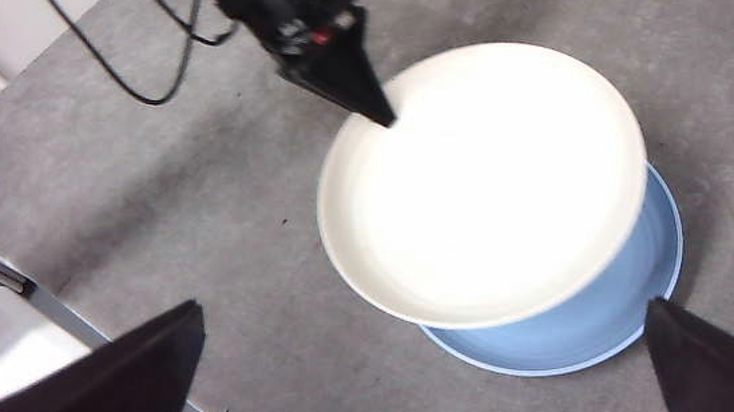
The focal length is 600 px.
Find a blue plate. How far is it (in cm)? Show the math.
Position in the image: (614, 316)
Opposite edges: (481, 366), (679, 228)
Span in the image = √((679 − 481)² + (366 − 228)²) = 241 px
Actual span ≈ 15.8 cm
Distance = focal length × actual span / span in the image = 600 × 15.8 / 241 = 39.3 cm
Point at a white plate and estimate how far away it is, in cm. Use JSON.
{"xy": [487, 182], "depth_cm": 37.9}
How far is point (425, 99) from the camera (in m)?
0.40
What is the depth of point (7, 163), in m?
0.65
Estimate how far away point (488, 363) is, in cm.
38.9
